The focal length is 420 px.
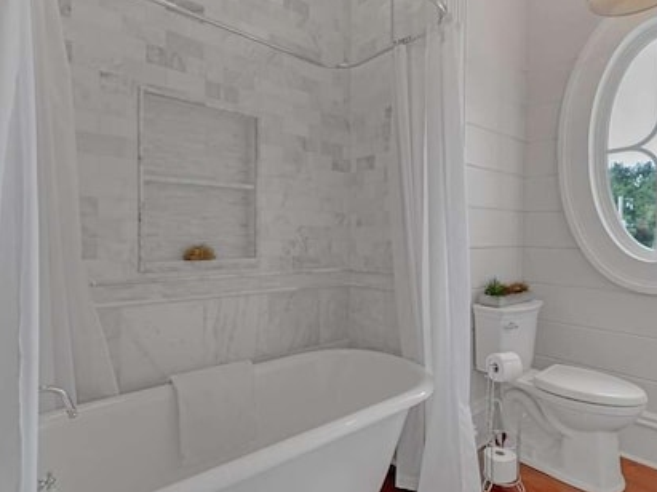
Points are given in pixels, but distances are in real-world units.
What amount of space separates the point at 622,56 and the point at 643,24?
0.18 meters

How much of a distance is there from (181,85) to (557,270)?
2.26 m

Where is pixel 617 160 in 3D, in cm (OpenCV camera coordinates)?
(168, -49, 222)

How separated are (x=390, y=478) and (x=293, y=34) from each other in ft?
8.04

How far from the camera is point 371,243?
7.97 feet

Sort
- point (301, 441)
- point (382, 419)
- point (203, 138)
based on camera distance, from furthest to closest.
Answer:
point (203, 138) → point (382, 419) → point (301, 441)

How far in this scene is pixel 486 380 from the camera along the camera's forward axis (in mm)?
2299

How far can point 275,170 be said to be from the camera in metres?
2.30

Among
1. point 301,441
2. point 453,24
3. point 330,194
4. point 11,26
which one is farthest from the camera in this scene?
point 330,194

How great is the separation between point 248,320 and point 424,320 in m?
0.90

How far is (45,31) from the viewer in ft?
4.75

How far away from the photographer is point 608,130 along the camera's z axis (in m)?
2.25

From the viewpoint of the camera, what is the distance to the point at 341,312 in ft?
8.34

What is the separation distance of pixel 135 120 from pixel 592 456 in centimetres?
257

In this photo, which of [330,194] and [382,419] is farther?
[330,194]

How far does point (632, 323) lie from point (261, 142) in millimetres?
2217

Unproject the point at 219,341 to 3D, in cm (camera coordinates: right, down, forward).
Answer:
(-50, 46, 210)

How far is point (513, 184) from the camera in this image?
249cm

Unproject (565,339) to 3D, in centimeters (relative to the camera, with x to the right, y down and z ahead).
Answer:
(144, 57, 237)

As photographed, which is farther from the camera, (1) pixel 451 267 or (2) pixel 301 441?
(1) pixel 451 267

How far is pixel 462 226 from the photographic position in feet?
5.90

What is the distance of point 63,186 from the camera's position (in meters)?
1.51

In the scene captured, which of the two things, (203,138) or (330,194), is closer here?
(203,138)
